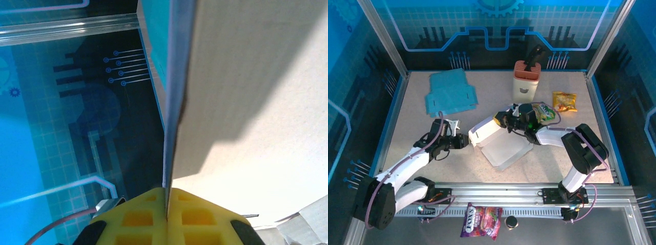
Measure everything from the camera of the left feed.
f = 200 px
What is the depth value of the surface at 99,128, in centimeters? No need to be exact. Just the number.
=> 67
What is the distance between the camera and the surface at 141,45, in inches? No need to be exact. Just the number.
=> 28
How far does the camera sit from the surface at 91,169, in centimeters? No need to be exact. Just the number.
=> 65
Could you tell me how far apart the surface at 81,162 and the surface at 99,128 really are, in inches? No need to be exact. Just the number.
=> 5
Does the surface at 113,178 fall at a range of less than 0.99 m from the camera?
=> yes
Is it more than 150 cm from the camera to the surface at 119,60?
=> no
